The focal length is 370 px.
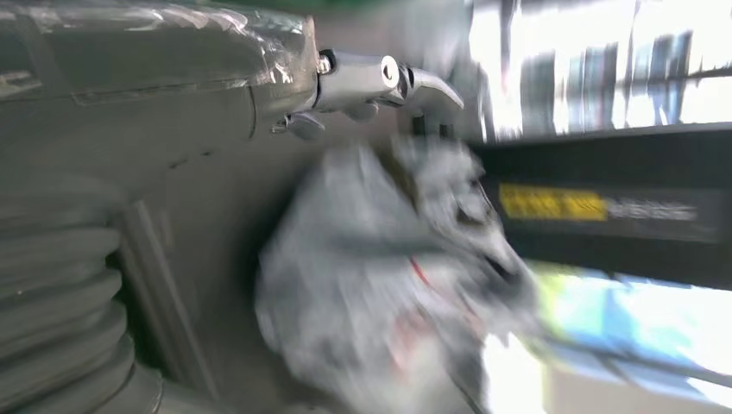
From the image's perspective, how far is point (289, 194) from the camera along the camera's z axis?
309 mm

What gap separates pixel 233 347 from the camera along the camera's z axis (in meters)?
0.265

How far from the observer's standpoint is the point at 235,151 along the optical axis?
0.261 meters

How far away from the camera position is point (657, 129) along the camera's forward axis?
12.22 inches

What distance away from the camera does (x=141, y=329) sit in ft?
0.701

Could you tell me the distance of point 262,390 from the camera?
29.3 cm

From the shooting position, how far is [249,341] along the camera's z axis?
0.913ft
